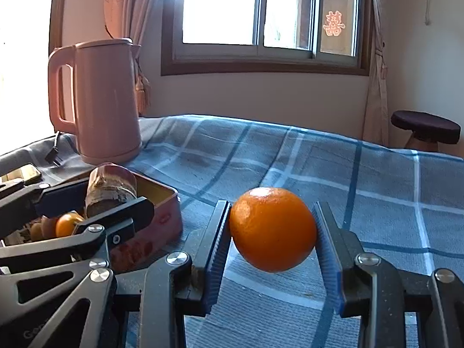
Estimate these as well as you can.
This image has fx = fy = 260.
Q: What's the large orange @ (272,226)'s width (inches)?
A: Roughly 1.3 inches.
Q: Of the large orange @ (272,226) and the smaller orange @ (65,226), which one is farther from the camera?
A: The smaller orange.
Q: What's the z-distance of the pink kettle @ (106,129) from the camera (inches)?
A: Roughly 16.2 inches.
